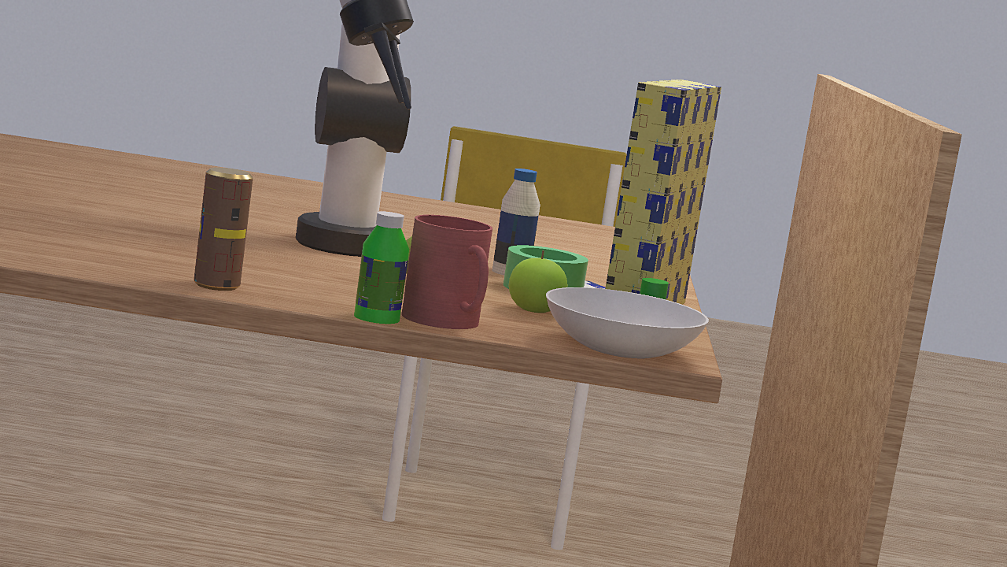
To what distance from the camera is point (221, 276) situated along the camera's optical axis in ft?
6.289

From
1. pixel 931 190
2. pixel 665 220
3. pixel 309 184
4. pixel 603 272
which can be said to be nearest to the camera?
pixel 931 190

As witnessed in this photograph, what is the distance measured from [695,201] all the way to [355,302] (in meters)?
0.530

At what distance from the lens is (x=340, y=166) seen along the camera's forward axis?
225.4cm

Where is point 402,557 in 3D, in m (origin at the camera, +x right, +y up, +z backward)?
(-0.212, -0.575, -3.554)

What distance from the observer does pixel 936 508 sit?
4497 millimetres

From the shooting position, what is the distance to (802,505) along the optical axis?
230.6 centimetres

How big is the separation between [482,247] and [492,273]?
1.220 feet

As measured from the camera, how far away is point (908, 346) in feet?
6.011

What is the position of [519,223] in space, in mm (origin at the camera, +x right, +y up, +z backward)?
(22, 80, -2258)

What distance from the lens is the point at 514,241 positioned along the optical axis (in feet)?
7.424

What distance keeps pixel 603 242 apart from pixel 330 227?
57.6cm

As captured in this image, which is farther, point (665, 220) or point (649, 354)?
point (665, 220)

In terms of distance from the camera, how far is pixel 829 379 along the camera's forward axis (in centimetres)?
224.8

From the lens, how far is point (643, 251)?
81.34 inches

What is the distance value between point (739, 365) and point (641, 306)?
154.48 inches

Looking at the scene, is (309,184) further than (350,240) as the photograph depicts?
Yes
